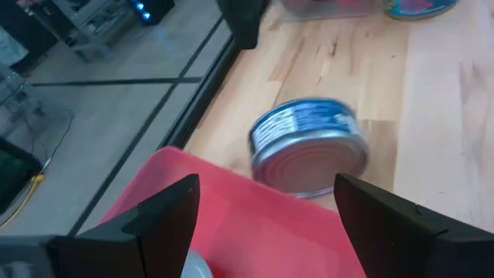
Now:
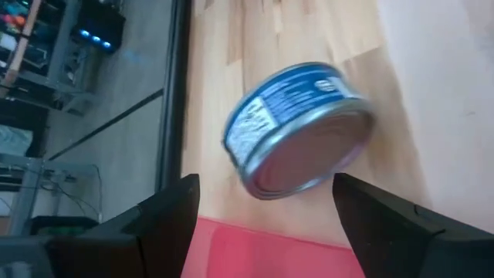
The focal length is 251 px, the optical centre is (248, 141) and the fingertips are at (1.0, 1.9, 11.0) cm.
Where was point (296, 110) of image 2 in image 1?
[316, 126]
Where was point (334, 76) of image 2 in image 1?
[350, 116]
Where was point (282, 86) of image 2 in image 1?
[311, 107]
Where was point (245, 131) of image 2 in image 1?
[270, 128]
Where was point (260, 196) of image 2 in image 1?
[262, 183]
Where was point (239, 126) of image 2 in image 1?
[268, 123]
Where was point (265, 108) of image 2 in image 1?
[292, 116]
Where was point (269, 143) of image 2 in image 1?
[287, 141]
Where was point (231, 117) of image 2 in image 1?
[264, 116]
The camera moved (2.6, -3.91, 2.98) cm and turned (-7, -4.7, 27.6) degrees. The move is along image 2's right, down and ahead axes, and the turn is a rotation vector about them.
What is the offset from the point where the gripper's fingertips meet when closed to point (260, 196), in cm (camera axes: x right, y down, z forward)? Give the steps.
Match in image 1: (262, 183)
Lens distortion: small
Corrected for the turn = (262, 183) rotated by (7, 4.7, -27.6) degrees = (292, 137)
Shift in y = 137 - 196 = -59 px
Pixels from centre = 137 - 141 = -4 px
Depth = (focal length · move down - pixels from centre · move ahead) / shift = (251 · (-3.91) - (-4) · 2.98) / (-59) = (-981.41 - (-11.92)) / (-59) = -969.49 / (-59) = 16.4 cm
Right of the camera = (x - centre x) · depth / focal length = (260 - 248) · 16.4 / 251 = 0.8 cm
Down from the camera = (y - centre y) · depth / focal length = (196 - 141) · 16.4 / 251 = 3.6 cm
From the fingertips = (right, down, depth) - fingertips = (0.8, 3.6, 16.4) - (1.0, 1.9, 11.0) = (-0.2, 1.7, 5.4) cm
Would the fingertips close on that exact spot? no
